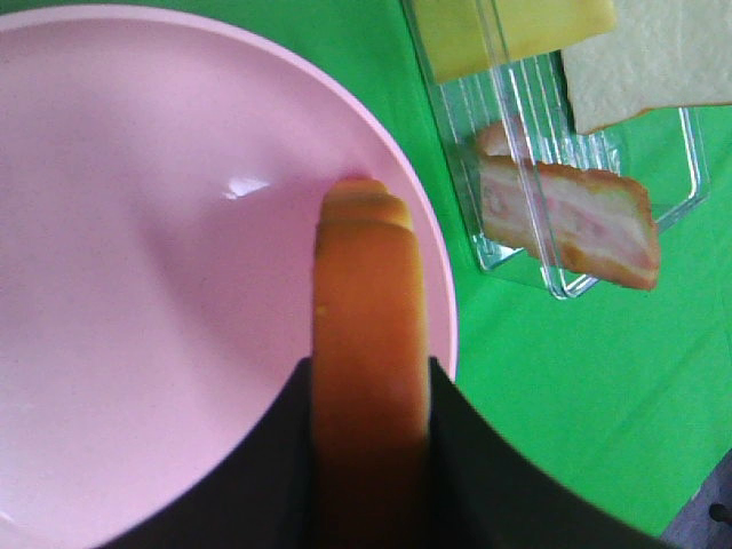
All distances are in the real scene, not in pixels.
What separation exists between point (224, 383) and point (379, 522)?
123 mm

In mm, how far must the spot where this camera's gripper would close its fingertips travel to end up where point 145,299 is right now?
91

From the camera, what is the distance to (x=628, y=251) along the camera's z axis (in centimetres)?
19.8

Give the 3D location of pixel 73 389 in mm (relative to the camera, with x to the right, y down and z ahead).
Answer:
(-85, 41, 167)

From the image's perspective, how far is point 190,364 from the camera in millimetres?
188

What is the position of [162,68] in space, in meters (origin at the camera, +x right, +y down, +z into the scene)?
(-0.059, -0.054, 0.168)

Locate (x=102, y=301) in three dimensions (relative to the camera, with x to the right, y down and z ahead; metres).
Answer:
(-0.079, 0.016, 0.171)

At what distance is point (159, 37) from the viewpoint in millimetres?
159

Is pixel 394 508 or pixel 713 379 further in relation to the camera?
pixel 713 379

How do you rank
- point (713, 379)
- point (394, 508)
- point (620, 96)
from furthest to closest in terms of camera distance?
point (713, 379) → point (620, 96) → point (394, 508)

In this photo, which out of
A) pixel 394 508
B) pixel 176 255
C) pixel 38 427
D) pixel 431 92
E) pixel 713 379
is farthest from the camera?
pixel 713 379

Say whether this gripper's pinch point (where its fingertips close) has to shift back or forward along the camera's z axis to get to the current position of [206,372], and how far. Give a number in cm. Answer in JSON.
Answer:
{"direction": "forward", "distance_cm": 7.0}

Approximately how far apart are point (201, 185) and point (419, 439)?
129 millimetres

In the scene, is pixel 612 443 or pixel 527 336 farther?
pixel 612 443

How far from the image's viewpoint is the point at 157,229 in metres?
0.180

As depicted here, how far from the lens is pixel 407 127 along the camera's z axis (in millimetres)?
249

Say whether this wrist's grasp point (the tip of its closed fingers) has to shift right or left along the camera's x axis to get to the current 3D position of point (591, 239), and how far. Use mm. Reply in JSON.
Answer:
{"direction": "right", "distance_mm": 85}

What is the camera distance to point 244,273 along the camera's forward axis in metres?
0.199

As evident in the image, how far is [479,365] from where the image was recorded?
27.8 cm

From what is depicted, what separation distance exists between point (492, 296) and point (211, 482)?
0.737ft

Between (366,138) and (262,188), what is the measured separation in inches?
1.59

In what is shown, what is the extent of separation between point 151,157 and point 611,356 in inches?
11.32

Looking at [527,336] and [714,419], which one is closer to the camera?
[527,336]

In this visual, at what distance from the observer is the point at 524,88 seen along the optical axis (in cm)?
29.2

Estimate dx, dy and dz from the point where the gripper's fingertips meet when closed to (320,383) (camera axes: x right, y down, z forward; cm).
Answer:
(-0.6, -1.2, -3.7)

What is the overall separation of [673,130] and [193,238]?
263mm

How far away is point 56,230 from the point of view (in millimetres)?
164
